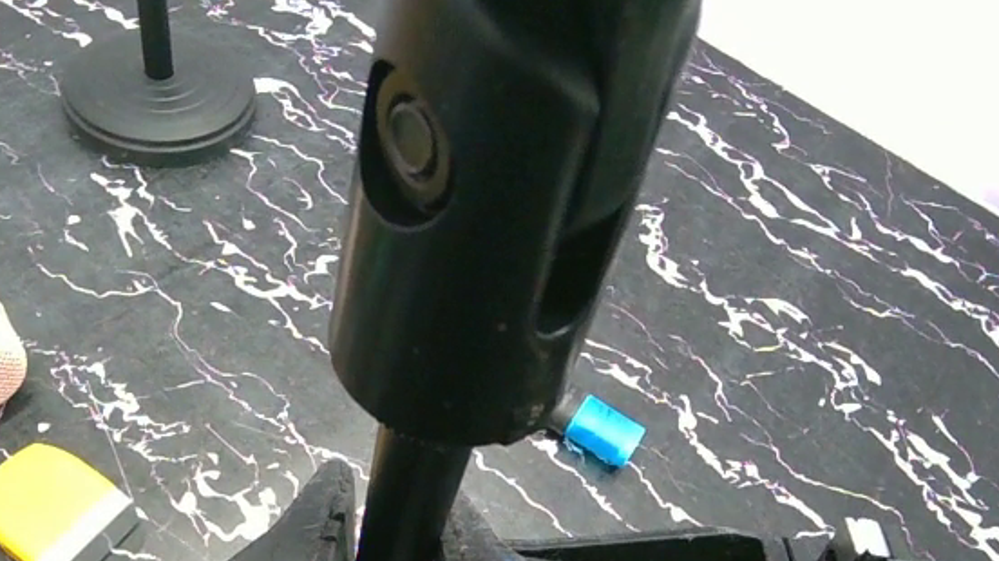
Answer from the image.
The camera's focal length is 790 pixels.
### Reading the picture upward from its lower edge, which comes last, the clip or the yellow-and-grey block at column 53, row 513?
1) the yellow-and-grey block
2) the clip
2

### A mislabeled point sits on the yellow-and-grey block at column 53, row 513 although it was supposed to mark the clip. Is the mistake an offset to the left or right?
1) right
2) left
2

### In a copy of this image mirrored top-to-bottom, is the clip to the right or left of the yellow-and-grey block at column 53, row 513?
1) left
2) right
2

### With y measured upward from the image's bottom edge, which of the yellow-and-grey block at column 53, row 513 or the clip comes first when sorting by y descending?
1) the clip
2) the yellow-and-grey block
1

